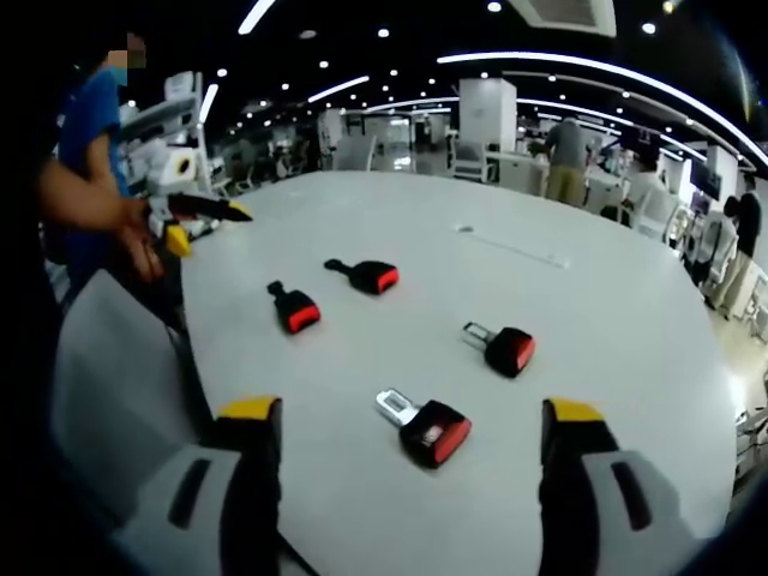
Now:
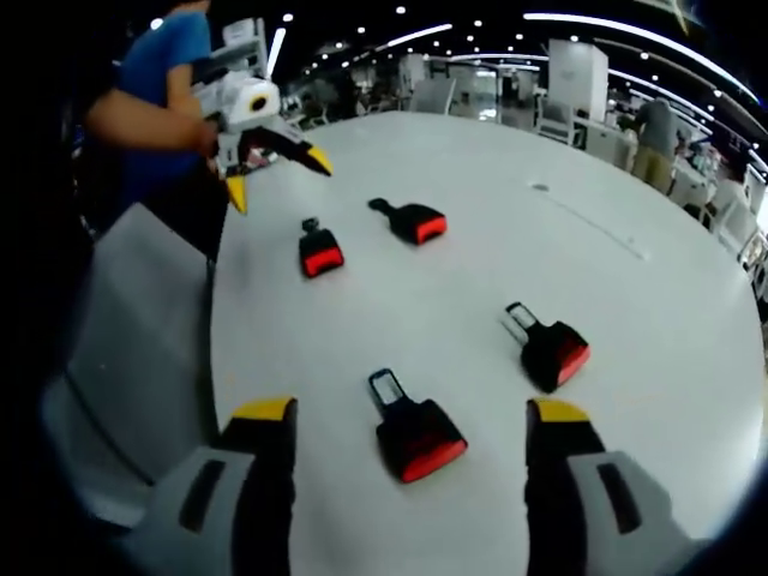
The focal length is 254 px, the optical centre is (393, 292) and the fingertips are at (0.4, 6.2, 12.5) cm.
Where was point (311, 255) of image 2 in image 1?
[292, 313]
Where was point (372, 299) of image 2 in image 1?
[354, 341]
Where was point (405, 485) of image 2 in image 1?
[432, 469]
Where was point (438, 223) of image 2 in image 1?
[392, 274]
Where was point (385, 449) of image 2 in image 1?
[407, 446]
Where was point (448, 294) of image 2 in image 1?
[414, 327]
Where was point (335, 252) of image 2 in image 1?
[312, 309]
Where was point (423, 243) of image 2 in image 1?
[382, 291]
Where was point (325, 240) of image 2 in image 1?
[298, 300]
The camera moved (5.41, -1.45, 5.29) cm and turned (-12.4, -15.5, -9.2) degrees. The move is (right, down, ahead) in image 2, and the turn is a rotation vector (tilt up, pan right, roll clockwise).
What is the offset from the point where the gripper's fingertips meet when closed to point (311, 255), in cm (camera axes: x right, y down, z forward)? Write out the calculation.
Match in image 1: (292, 313)
Lens distortion: small
Without the rotation = (292, 313) rotated by (12.4, 15.5, 9.2) degrees = (367, 248)
Disparity in x = 367 - 311 = 56 px
Pixels from centre = 367 - 393 = -26 px
Depth = (focal length × move right - pixels from centre × move ahead) / disparity = (254 × 5.41 - (-26) × 5.29) / 56 = (1374.14 - (-137.54)) / 56 = 1511.68 / 56 = 27.0 cm
Right of the camera ≈ -9.1 cm
Down from the camera ≈ -4.2 cm
Offset = (right, down, depth) - fingertips = (-9.1, -4.2, 27.0) - (0.4, 6.2, 12.5) = (-9.5, -10.4, 14.5) cm
Between the fingers? no
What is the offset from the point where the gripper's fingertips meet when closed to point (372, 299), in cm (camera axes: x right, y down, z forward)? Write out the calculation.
Match in image 1: (354, 341)
Lens distortion: small
Without the rotation = (354, 341) rotated by (12.4, 15.5, 9.2) degrees = (420, 284)
Disparity in x = 420 - 372 = 48 px
Pixels from centre = 420 - 393 = 27 px
Depth = (focal length × move right - pixels from centre × move ahead) / disparity = (254 × 5.41 - 27 × 5.29) / 48 = (1374.14 - 142.83) / 48 = 1231.31 / 48 = 25.7 cm
Right of the camera = (x - centre x) × depth / focal length = (372 - 393) × 25.7 / 254 = -2.1 cm
Down from the camera = (y - centre y) × depth / focal length = (299 - 292) × 25.7 / 254 = 0.7 cm
Offset = (right, down, depth) - fingertips = (-2.1, 0.7, 25.7) - (0.4, 6.2, 12.5) = (-2.5, -5.5, 13.2) cm
Between the fingers? no
